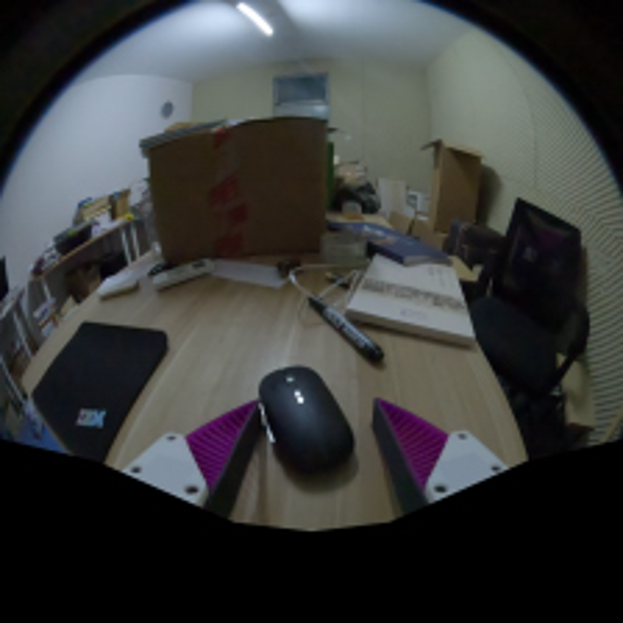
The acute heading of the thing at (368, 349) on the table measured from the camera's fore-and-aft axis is 29°.
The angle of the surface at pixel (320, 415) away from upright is 79°.
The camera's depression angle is 33°.
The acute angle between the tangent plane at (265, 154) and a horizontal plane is 89°.
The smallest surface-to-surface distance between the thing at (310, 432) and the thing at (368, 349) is 0.080 metres.
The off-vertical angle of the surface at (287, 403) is 68°.
